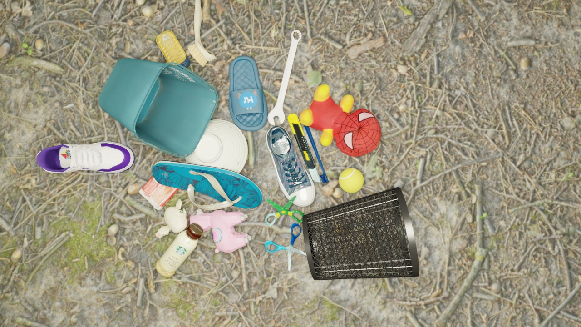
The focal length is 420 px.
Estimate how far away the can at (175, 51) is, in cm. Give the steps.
Edge pixels: (166, 30), (187, 68)
True span across the line of sight ≈ 11.8 cm
Span in pixels = √((187 - 166)² + (68 - 30)²) = 43 px
Depth = focal length × true span / span in pixels = 420 × 11.8 / 43 = 115.3 cm
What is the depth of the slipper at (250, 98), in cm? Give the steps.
Edge pixels: (238, 56), (252, 131)
True span across the line of sight ≈ 20.7 cm
Span in pixels = √((252 - 238)² + (131 - 56)²) = 76 px
Depth = focal length × true span / span in pixels = 420 × 20.7 / 76 = 114.4 cm
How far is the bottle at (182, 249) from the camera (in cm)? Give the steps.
Edge pixels: (199, 225), (160, 274)
True span across the line of sight ≈ 16.3 cm
Span in pixels = √((199 - 160)² + (274 - 225)²) = 63 px
Depth = focal length × true span / span in pixels = 420 × 16.3 / 63 = 108.7 cm
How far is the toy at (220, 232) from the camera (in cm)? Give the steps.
Edge pixels: (189, 217), (247, 217)
True span across the line of sight ≈ 15.4 cm
Span in pixels = 247 - 189 = 58 px
Depth = focal length × true span / span in pixels = 420 × 15.4 / 58 = 111.5 cm
